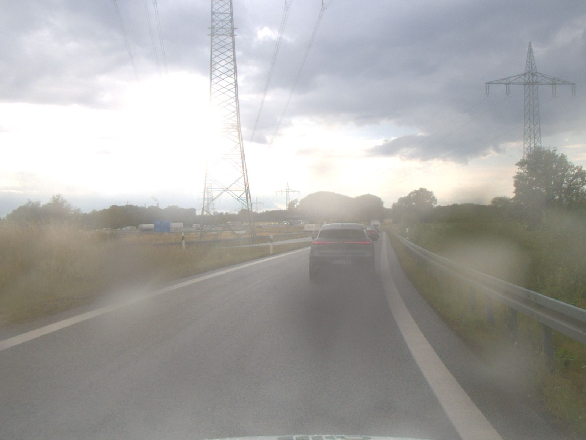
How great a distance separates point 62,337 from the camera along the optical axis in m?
7.67

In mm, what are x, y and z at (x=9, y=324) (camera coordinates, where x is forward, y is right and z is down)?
(8931, -4279, 1501)

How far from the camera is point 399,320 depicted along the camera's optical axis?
9.22 meters

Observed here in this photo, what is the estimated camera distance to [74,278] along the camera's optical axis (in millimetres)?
17348

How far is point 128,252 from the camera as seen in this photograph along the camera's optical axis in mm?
23119

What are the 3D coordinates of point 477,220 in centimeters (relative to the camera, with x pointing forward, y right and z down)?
(2417, 754, 4)

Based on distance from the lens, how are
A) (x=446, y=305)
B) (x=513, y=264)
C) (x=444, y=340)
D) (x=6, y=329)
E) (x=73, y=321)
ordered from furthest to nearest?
(x=513, y=264) → (x=446, y=305) → (x=73, y=321) → (x=6, y=329) → (x=444, y=340)

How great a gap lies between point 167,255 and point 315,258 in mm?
14701

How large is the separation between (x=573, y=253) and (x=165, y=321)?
31.4ft

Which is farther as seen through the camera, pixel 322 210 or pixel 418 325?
pixel 322 210

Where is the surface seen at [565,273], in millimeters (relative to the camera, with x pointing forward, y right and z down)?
(11346, 5230, 973)

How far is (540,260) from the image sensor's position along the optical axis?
15.1 meters

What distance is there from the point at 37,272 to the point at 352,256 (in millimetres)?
9004

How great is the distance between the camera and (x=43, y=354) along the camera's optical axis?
6.75 metres

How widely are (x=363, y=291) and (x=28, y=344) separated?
8.81 meters

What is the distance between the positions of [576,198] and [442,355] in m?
16.0

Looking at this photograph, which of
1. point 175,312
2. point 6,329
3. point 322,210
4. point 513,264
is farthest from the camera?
point 513,264

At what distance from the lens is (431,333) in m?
8.29

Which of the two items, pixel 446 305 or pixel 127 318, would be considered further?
pixel 446 305

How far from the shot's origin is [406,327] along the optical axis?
8.77m

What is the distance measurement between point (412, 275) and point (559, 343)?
10.0 metres

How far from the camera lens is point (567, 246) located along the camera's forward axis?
13761mm

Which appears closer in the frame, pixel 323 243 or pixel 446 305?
pixel 446 305
